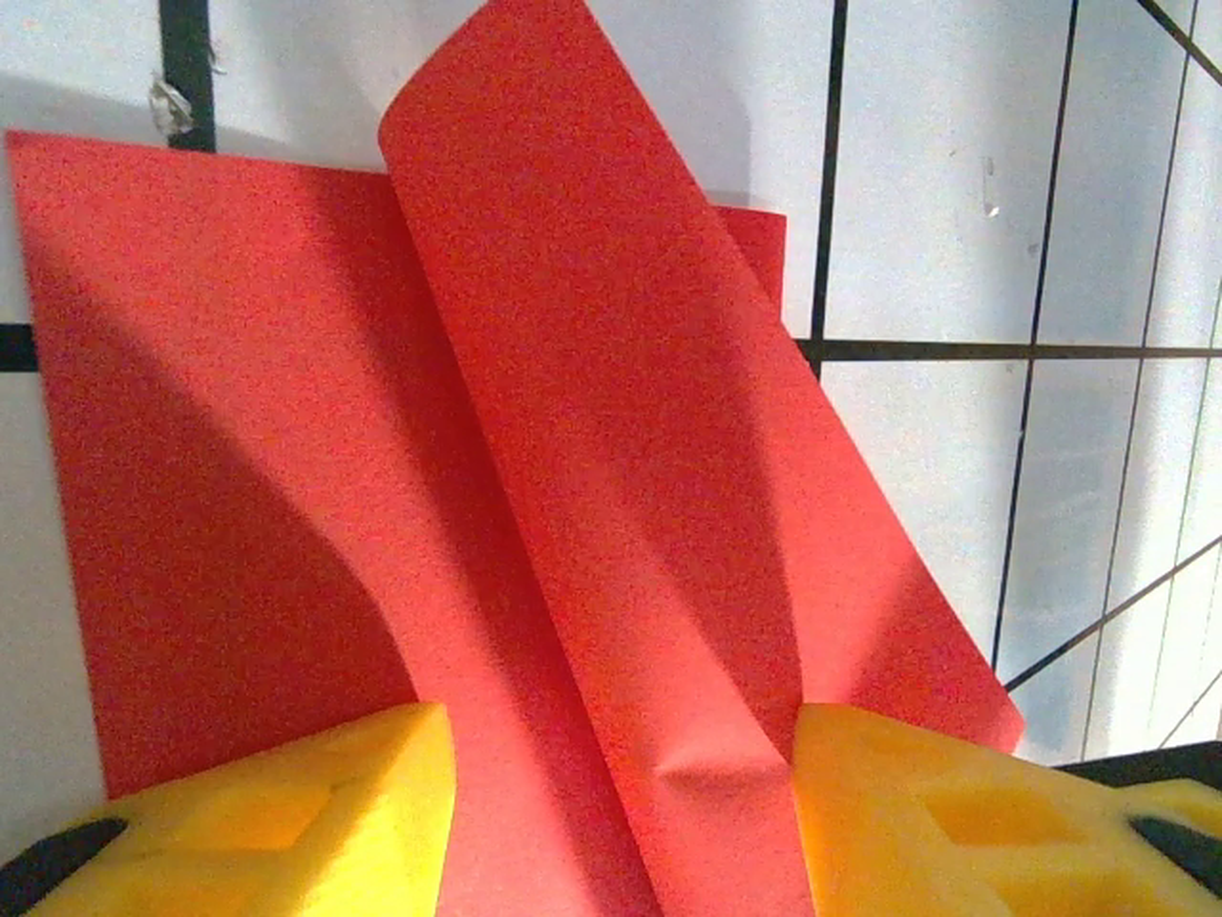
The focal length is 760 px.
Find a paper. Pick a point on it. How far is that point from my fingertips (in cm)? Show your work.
Where the fingertips would meet: at (618, 738), depth ≈ 9.4 cm
Paper: at (604, 533), depth ≈ 8.4 cm
Ahead = object depth - fingertip depth = 8.4 - 9.4 = -1.0 cm
Right of the fingertips ≈ -0.2 cm
Down from the fingertips ≈ -2.6 cm
Total distance = sqrt(ahead^2 + right^2 + down^2) = sqrt((-1.0)^2 + (-0.2)^2 + (-2.6)^2) = 2.8 cm
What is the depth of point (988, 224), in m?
0.172
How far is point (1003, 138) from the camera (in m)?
0.171
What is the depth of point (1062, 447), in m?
0.226
